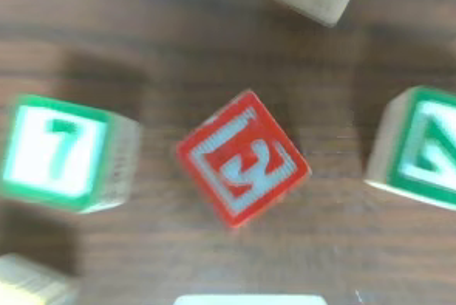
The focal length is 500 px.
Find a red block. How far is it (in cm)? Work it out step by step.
Location: (243, 161)
Endpoints: (210, 119), (273, 201)
Span in the image = √((273 - 210)² + (201 - 119)²) = 103 px
Actual span ≈ 3.0 cm
Distance from the camera = focal length · actual span / span in the image = 500 · 3.0 / 103 = 14.6 cm
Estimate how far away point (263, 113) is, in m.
0.143
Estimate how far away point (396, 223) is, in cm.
17.1
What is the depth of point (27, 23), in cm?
18.2
